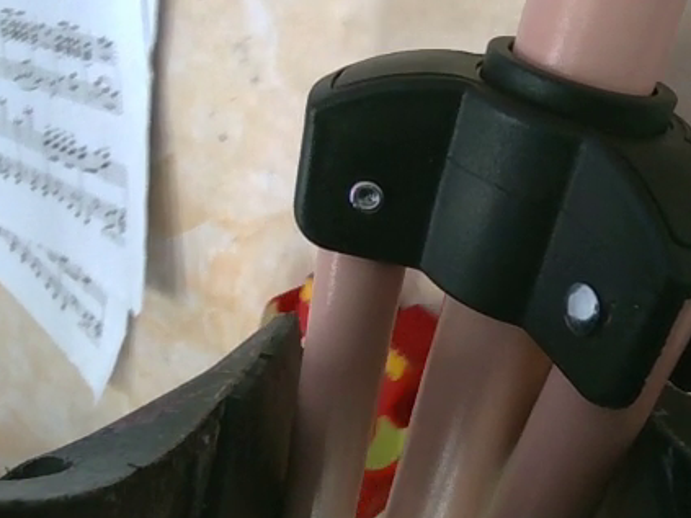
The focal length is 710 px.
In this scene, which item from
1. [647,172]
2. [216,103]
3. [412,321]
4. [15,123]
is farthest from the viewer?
[15,123]

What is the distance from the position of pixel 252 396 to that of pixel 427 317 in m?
0.078

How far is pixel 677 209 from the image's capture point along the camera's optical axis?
71 millimetres

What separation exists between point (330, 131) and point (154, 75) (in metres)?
0.154

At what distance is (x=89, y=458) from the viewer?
83 millimetres

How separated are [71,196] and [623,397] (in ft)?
0.803

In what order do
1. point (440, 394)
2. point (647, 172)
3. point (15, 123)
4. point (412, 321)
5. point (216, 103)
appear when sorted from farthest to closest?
1. point (15, 123)
2. point (216, 103)
3. point (412, 321)
4. point (440, 394)
5. point (647, 172)

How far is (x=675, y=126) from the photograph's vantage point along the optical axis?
85 mm

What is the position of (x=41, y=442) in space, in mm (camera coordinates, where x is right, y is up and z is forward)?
(-150, -91, 384)

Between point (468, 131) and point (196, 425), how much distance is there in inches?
1.92

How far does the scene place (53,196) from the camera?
29.0 centimetres

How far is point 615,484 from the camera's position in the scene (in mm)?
96

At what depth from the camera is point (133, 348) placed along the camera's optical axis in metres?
0.289

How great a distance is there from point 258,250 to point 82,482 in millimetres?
149

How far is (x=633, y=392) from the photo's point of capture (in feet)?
0.249

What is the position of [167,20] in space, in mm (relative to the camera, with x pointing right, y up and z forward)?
(-51, 70, 215)

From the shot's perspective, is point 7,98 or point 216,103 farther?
point 7,98

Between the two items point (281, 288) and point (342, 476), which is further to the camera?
point (281, 288)

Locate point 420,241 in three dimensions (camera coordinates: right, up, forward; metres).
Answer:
(0.010, 0.002, 0.092)

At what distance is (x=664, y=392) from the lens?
9.4 centimetres

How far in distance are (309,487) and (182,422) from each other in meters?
0.033

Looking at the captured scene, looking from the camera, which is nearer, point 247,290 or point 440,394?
point 440,394

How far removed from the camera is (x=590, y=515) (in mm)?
92
